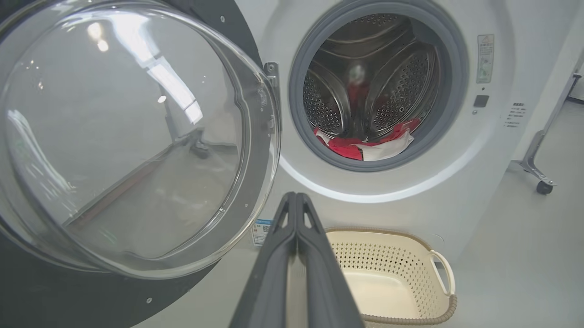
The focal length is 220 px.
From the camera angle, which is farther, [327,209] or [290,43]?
[327,209]

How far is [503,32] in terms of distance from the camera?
12.87 inches

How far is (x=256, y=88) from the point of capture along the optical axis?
0.286 meters

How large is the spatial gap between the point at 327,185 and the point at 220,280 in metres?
0.335

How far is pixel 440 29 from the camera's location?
352 millimetres

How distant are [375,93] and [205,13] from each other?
0.614 m

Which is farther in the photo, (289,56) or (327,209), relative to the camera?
(327,209)

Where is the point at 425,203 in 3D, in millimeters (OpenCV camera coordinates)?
(305, 64, 506)

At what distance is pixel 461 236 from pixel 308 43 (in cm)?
57.3

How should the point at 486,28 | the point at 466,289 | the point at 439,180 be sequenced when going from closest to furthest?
the point at 486,28
the point at 439,180
the point at 466,289

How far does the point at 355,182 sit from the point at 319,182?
0.084 m

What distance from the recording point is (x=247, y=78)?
284 millimetres

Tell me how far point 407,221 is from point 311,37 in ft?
1.522

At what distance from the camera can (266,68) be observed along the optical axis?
1.365 feet

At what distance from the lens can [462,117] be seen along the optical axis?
0.408m

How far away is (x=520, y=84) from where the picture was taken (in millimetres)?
352

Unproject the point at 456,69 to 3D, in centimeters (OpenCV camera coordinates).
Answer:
(28.2, -18.5, 37.0)

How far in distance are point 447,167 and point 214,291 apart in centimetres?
56.8

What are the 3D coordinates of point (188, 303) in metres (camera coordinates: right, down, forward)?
(-0.219, 0.267, 0.458)

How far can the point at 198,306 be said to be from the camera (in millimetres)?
458

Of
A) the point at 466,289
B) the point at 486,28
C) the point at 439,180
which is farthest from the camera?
the point at 466,289

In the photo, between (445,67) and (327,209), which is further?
(327,209)

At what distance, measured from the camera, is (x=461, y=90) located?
1.263ft
